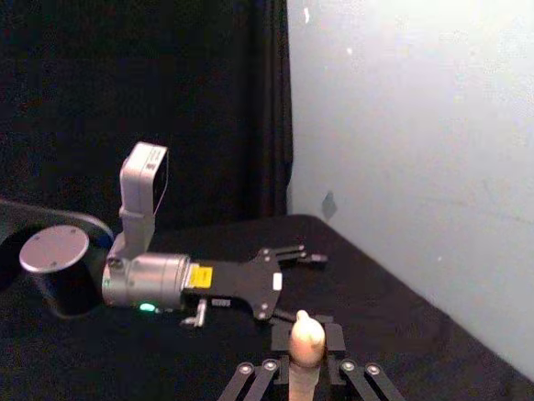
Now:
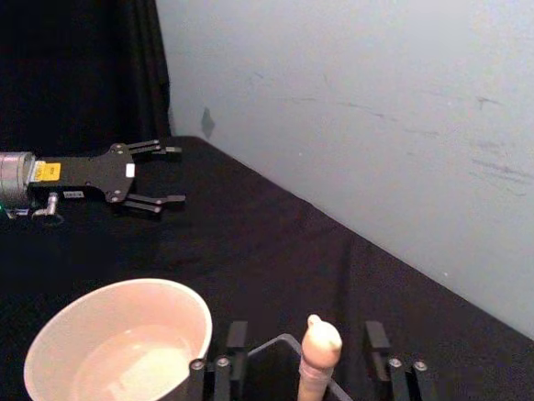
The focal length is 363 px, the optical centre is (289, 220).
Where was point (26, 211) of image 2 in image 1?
[171, 309]
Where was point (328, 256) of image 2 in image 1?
[482, 396]
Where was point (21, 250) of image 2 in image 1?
[154, 335]
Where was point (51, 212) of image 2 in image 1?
[200, 323]
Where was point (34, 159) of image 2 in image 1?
[189, 261]
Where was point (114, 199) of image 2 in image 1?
[261, 315]
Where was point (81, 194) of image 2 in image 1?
[228, 303]
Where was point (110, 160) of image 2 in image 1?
[258, 267]
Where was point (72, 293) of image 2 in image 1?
[199, 398]
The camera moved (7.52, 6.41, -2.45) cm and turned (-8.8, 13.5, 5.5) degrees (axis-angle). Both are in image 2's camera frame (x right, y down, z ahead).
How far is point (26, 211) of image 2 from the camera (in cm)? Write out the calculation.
In image 1: (171, 309)
Lens distortion: small
With the camera's turn undone = (171, 309) rotated by (8.8, -13.5, -5.5) degrees = (79, 274)
Shift in y = 274 − 211 = 63 px
Pixels from centre = 274 − 220 = 54 px
Depth = (focal length × move down − pixels from centre × move ahead) ÷ shift = (363 × 6.41 − 54 × (-2.45)) ÷ 63 = (2326.83 − (-132.3)) ÷ 63 = 2459.13 ÷ 63 = 39.0 cm
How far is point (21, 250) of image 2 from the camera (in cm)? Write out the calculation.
In image 1: (154, 335)
Lens distortion: small
With the camera's turn undone = (154, 335) rotated by (8.8, -13.5, -5.5) degrees = (64, 303)
Shift in y = 303 − 250 = 53 px
Pixels from centre = 303 − 220 = 83 px
Depth = (focal length × move down − pixels from centre × move ahead) ÷ shift = (363 × 6.41 − 83 × (-2.45)) ÷ 53 = (2326.83 − (-203.35)) ÷ 53 = 2530.18 ÷ 53 = 47.7 cm
